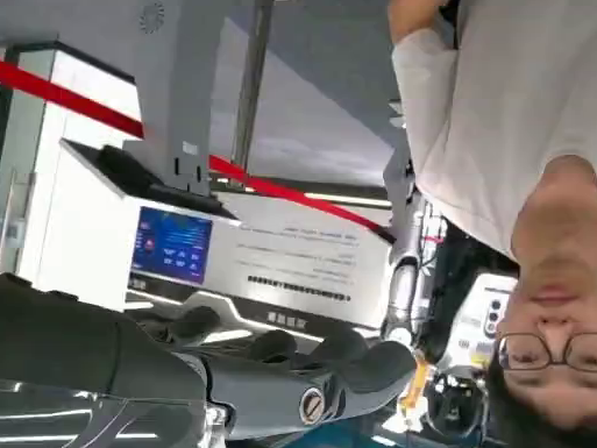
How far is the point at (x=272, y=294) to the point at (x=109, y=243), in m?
about 4.72 metres
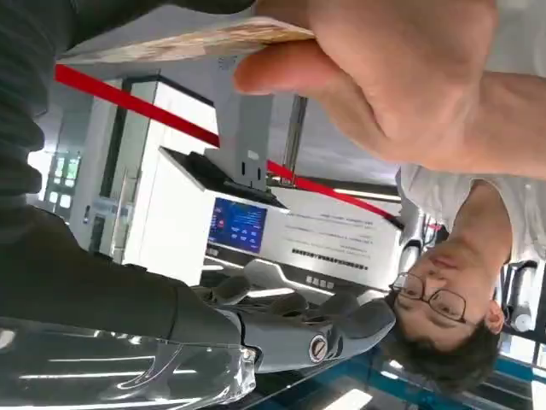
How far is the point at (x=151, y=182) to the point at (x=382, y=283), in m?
about 5.39 metres
